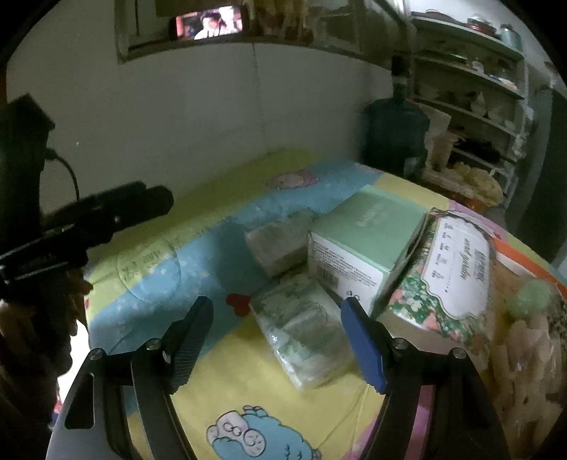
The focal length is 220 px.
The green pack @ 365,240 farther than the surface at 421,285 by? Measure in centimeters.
2.2 cm
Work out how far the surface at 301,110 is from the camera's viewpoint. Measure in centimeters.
47.8 cm
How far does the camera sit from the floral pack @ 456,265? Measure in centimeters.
11.4 cm
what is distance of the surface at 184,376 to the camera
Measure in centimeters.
6.9 cm
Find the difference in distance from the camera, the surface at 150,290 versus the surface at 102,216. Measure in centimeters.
11.6 cm
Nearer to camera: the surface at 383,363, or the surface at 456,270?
the surface at 383,363
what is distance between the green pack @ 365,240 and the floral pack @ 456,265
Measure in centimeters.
7.3 cm
